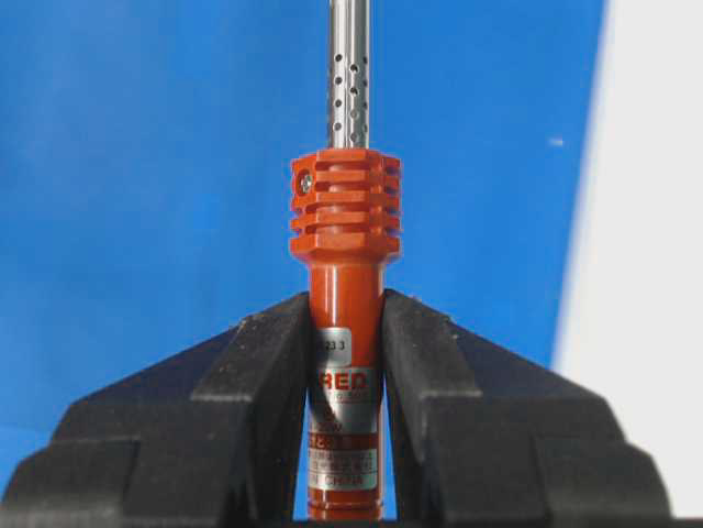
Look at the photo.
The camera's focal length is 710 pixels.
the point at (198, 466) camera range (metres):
0.073
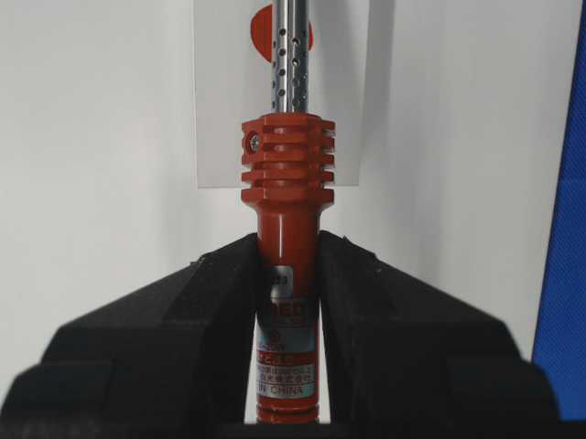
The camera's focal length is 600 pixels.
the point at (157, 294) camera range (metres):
0.101
